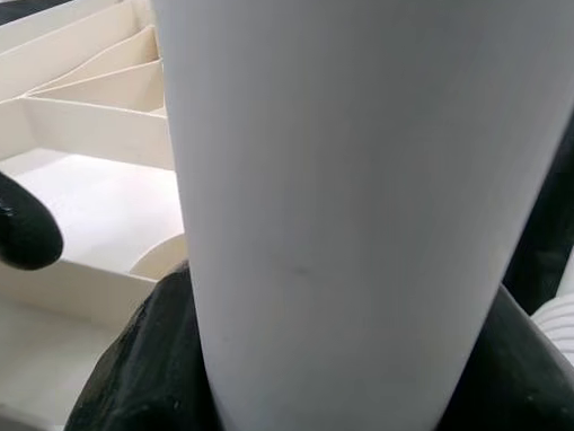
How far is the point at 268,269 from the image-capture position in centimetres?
5.0

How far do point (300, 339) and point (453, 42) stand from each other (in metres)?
0.034

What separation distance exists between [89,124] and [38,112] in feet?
0.123

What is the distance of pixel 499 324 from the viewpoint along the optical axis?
0.061m

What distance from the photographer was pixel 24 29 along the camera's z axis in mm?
397

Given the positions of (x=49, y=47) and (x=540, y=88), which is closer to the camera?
(x=540, y=88)

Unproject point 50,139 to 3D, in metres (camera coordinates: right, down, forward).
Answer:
(-0.150, -0.048, 0.284)

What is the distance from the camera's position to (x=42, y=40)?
370 mm

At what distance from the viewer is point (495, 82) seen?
0.146 ft

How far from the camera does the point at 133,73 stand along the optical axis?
0.323 m

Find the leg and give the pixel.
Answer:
(338, 181)

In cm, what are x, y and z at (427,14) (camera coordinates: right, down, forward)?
(1.2, -1.8, 4.0)

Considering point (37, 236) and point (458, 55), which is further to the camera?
point (37, 236)

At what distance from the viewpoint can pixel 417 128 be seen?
46 millimetres

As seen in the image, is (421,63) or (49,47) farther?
(49,47)

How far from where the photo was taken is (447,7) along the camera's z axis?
4.0 centimetres

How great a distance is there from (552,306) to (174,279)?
0.122m

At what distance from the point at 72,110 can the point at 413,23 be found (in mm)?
283
